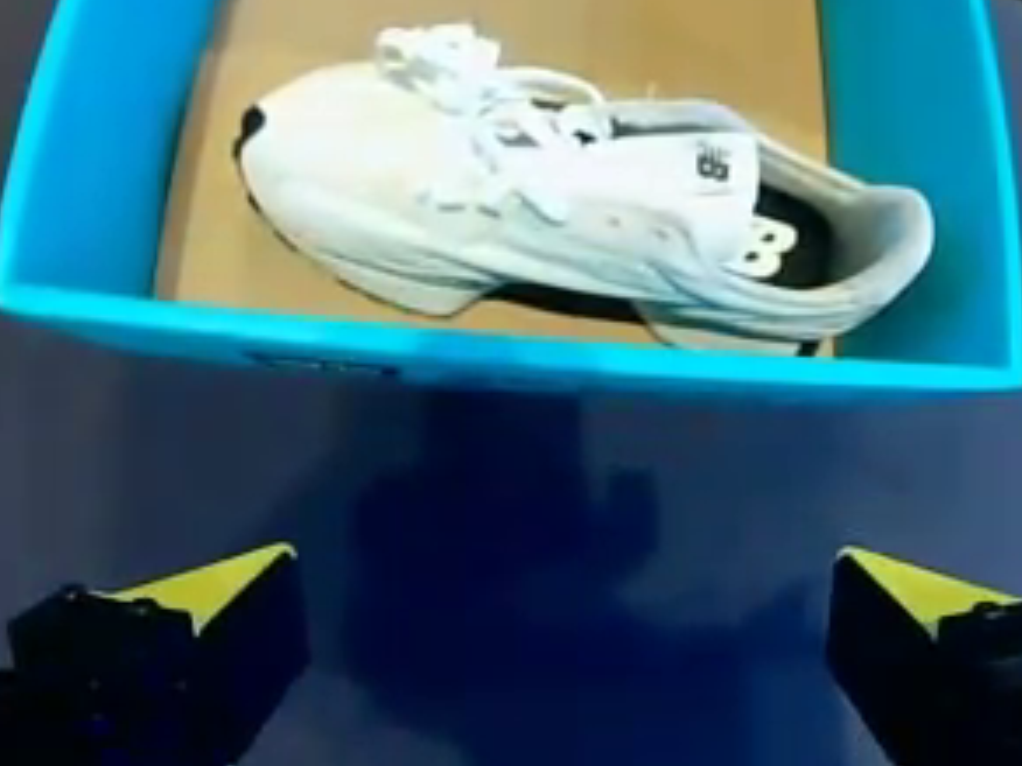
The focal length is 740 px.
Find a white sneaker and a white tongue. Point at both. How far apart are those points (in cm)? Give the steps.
White sneaker: at (439, 176), depth ≈ 27.1 cm
White tongue: at (705, 176), depth ≈ 25.8 cm
Gap across the image ≈ 9.7 cm
Depth gap = 27.1 - 25.8 = 1.3 cm
Total distance = sqrt(gap across the image^2 + depth gap^2) = sqrt(9.7^2 + 1.3^2) = 9.8 cm
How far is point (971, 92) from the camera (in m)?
0.291
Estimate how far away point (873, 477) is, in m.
0.385
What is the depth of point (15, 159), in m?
0.183
